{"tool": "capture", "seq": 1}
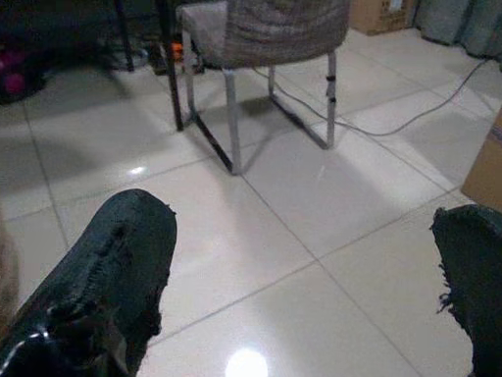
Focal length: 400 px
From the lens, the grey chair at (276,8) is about 967 mm away.
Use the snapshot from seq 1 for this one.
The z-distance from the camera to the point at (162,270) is 93 mm.
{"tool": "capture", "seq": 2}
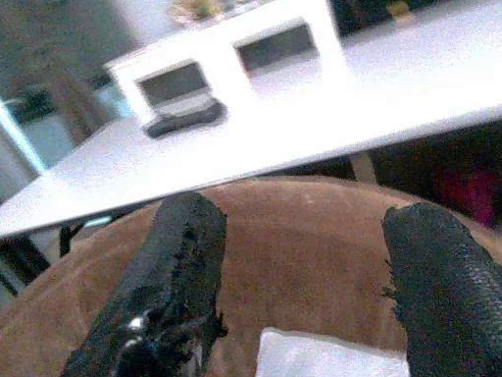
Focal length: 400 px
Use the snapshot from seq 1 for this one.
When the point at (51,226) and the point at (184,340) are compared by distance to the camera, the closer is the point at (184,340).
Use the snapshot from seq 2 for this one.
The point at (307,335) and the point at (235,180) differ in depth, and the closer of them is the point at (307,335).
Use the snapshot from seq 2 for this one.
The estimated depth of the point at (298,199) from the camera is 478 mm.
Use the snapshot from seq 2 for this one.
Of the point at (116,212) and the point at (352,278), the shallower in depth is the point at (352,278).
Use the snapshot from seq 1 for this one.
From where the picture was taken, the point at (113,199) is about 89 mm away.
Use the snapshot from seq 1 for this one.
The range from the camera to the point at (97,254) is 71 mm.
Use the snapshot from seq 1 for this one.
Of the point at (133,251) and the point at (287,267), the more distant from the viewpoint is the point at (287,267).
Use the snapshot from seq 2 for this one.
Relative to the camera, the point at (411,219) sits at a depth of 89 mm.
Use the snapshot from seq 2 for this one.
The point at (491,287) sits 64 mm from the camera.
